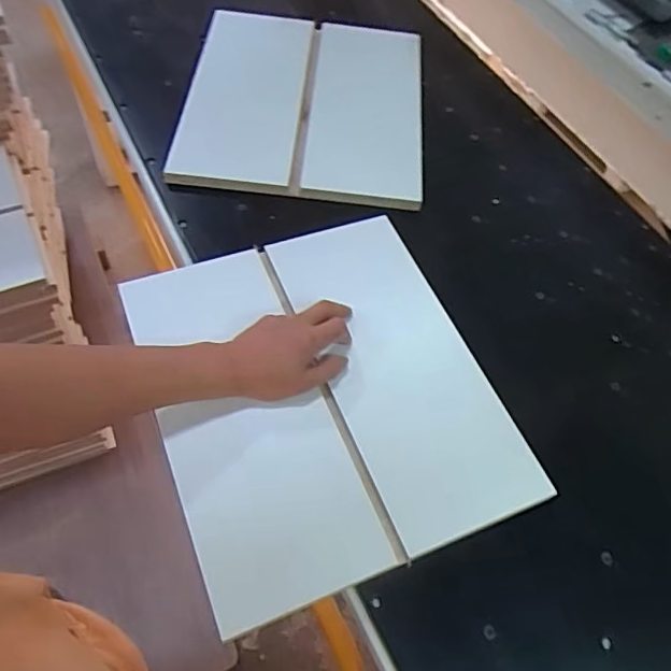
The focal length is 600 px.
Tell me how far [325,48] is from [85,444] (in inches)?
40.36

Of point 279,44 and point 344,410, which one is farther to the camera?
point 279,44

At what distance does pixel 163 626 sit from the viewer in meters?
1.236

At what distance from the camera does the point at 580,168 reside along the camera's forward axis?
2.855 ft

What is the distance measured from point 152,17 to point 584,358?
88.5 cm

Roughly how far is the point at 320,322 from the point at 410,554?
240mm

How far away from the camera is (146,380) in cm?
51.0

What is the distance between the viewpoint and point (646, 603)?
0.562m

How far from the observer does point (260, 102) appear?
5.200 ft

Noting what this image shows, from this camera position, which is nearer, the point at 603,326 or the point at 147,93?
the point at 603,326

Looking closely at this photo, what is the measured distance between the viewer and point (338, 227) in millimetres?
762

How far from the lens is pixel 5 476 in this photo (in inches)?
55.81

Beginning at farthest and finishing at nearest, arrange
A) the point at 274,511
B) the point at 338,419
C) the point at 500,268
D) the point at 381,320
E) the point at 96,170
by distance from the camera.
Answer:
the point at 96,170
the point at 500,268
the point at 381,320
the point at 338,419
the point at 274,511

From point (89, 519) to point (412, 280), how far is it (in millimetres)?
1029

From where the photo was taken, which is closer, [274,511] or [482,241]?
[274,511]

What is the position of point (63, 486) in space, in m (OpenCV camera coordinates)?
(-0.642, 0.357, 1.417)

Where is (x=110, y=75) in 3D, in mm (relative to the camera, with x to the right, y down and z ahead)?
(-355, -409, 944)

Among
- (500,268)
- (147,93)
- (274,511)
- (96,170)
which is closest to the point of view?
(274,511)

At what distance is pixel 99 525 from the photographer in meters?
1.333

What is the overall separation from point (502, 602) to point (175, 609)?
0.898 meters

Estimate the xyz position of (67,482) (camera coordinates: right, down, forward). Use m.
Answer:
(-0.634, 0.347, 1.417)

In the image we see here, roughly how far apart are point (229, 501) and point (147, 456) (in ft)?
2.881

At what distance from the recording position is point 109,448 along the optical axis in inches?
56.50
